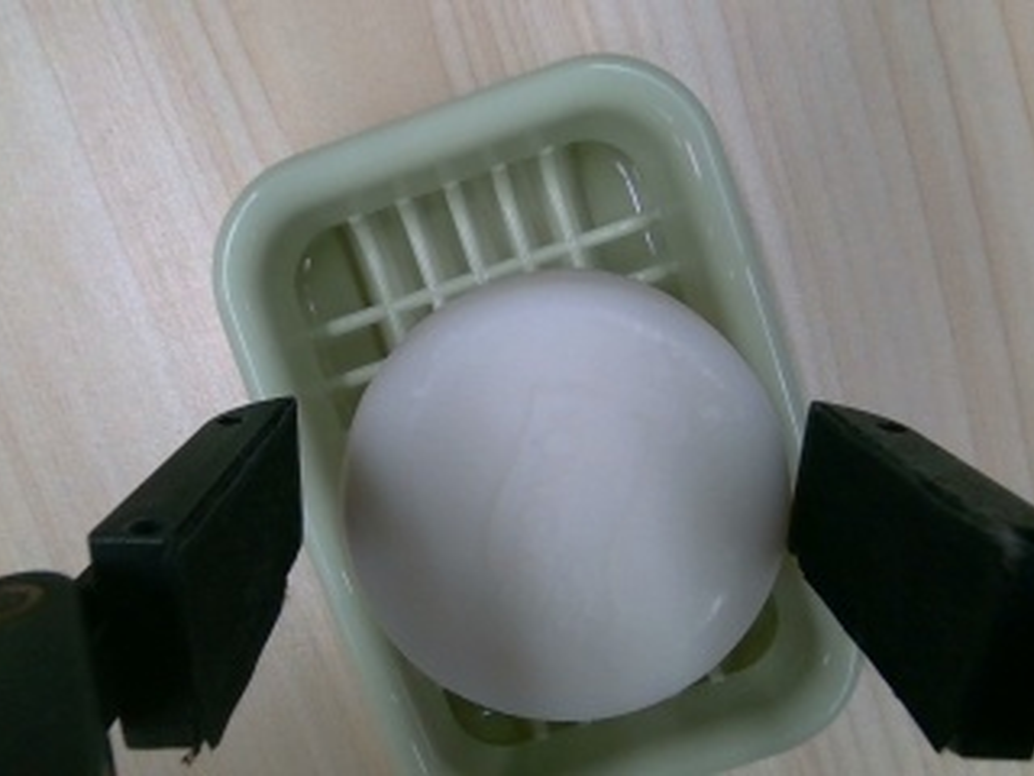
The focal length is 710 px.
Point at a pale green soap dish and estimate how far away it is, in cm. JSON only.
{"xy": [560, 169], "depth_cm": 13.0}
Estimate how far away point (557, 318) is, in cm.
9.5
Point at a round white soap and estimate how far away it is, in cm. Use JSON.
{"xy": [567, 463], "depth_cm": 9.5}
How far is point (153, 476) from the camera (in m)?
0.07
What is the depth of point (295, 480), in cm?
9.0
